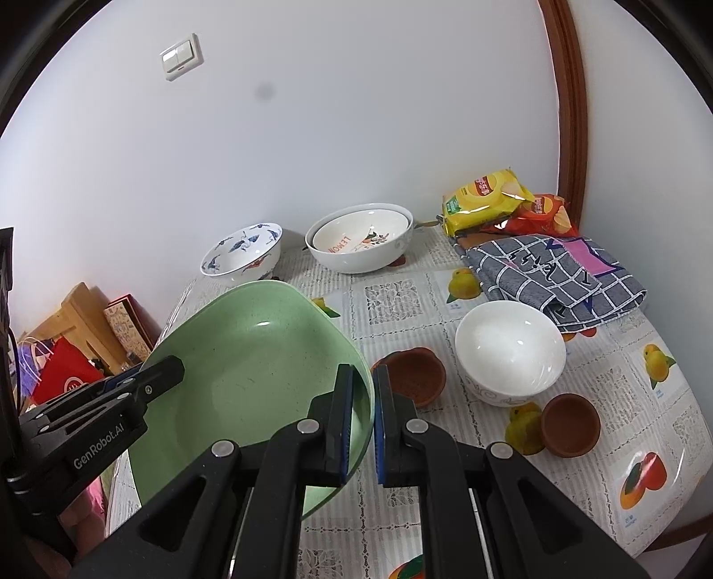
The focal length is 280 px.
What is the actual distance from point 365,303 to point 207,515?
38.8 centimetres

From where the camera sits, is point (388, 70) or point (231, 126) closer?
point (388, 70)

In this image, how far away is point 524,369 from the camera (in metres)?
0.276

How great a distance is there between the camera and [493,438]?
0.767 ft

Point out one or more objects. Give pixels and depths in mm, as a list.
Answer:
- checked cloth (556, 271): 347 mm
- white bowl (510, 351): 290 mm

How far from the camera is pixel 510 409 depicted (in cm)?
25.2

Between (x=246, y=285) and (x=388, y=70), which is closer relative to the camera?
(x=246, y=285)

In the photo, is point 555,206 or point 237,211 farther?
point 237,211

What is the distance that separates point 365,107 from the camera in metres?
0.434

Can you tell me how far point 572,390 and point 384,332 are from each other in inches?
10.26

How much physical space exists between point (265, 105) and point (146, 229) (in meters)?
0.437

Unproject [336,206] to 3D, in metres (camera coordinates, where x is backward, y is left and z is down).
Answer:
(-0.563, 0.055, -0.208)

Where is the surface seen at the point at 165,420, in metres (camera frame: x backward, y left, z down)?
(-0.132, 0.127, 0.075)

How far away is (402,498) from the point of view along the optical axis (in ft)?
0.690

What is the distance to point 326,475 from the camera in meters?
0.064

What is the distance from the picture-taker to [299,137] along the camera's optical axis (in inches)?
18.27

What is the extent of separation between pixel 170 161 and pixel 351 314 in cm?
53.8

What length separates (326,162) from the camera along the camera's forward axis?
50.3 cm
